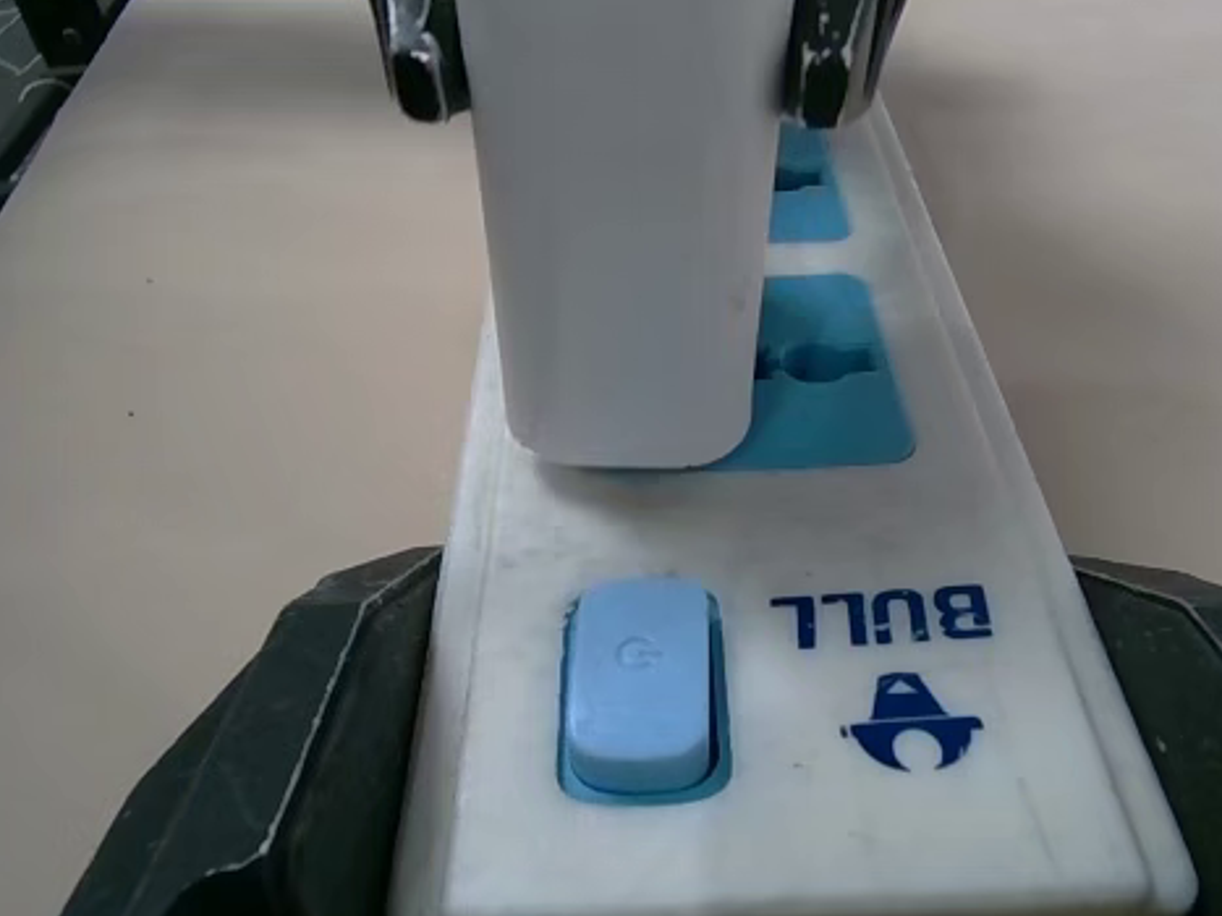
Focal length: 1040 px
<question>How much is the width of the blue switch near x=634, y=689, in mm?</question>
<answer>It measures about 11 millimeters.</answer>
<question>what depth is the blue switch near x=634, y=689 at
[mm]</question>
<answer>I'd estimate 75 millimeters.</answer>
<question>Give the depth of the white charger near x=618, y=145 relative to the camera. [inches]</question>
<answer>Maybe 2.9 inches.</answer>
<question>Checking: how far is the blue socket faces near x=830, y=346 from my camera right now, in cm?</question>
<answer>Roughly 10.8 centimeters.</answer>
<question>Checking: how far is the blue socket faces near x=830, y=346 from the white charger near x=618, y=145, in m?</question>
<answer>Looks like 0.041 meters.</answer>
